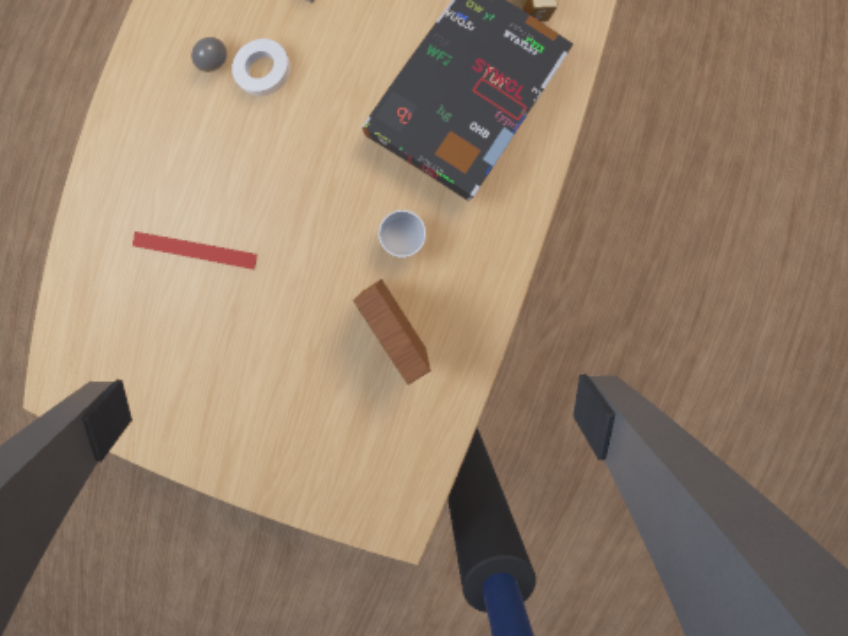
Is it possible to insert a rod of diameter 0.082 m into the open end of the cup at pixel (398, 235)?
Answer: No.
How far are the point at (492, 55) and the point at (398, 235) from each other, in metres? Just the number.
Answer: 0.207
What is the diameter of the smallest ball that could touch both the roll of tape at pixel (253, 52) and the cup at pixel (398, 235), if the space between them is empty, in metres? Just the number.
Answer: 0.185
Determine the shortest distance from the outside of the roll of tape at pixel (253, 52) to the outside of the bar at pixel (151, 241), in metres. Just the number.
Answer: 0.168
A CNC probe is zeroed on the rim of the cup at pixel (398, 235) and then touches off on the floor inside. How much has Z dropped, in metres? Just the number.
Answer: 0.036
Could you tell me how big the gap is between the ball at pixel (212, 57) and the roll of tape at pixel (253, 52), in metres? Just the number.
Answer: 0.010
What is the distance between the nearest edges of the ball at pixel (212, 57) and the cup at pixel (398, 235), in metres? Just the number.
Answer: 0.247
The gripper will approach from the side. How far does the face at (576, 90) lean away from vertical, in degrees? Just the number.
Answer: 90
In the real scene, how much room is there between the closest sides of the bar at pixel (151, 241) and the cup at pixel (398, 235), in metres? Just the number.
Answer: 0.133
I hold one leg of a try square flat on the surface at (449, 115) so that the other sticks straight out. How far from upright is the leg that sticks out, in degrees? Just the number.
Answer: 0
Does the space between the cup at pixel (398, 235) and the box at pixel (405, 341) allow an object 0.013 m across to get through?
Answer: Yes.
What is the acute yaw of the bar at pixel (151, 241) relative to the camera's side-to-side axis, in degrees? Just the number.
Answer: 12
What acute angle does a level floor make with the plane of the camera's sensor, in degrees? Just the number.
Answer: 7
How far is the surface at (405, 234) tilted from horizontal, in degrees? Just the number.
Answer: 0
